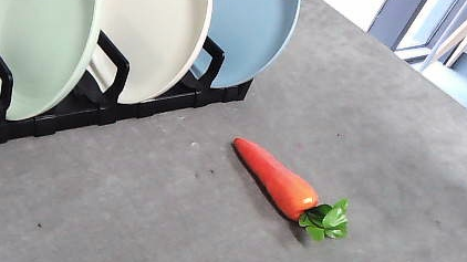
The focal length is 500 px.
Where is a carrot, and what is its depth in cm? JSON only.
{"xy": [290, 191], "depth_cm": 56.0}
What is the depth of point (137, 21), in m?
0.605
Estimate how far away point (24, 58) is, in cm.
52.5
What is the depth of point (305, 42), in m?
0.918
